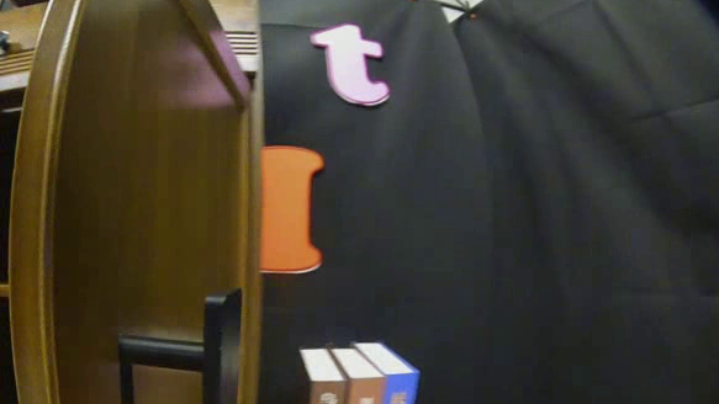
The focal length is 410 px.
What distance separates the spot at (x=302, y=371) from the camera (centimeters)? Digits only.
44.5
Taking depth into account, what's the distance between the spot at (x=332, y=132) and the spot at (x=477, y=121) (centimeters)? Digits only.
43.1
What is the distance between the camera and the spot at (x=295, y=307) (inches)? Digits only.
33.1
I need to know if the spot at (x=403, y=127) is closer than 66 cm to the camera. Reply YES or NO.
NO.
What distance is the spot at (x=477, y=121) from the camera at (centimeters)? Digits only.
106.2
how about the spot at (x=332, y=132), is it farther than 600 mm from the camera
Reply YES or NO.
YES.
